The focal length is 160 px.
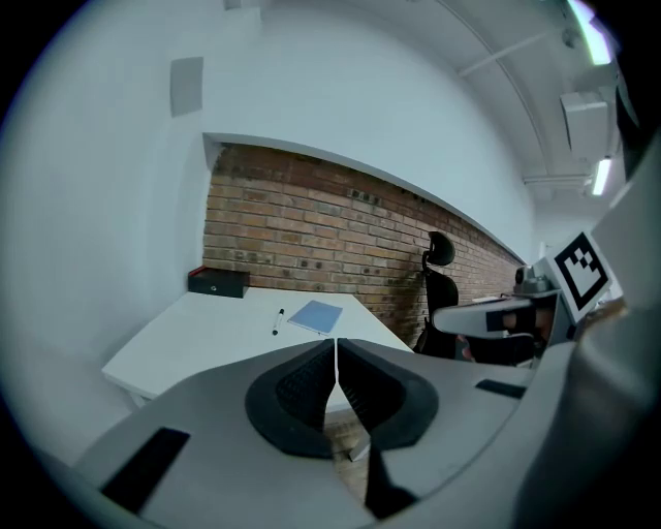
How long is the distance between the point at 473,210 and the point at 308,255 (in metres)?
1.310

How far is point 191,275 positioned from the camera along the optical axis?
50.9cm

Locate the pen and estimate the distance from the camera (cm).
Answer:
(277, 321), 49.0 cm

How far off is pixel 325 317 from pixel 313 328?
0.094 metres

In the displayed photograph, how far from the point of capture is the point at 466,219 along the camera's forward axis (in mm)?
1046

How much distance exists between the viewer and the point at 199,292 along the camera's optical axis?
52.5 cm

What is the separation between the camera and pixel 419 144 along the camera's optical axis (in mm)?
697

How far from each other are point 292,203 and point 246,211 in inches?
8.87

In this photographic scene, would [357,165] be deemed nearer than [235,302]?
No

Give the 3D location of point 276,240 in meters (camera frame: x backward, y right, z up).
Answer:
(-0.727, -0.276, 0.112)

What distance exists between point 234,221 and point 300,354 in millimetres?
766

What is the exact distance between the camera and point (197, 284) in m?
0.518

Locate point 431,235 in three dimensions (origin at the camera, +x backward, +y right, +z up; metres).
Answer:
(-0.815, 0.569, 0.164)

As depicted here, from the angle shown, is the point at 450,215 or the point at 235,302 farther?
the point at 450,215

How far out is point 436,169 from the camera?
767 millimetres

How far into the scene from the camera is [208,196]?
1.930ft

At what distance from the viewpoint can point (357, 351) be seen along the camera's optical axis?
0.271ft
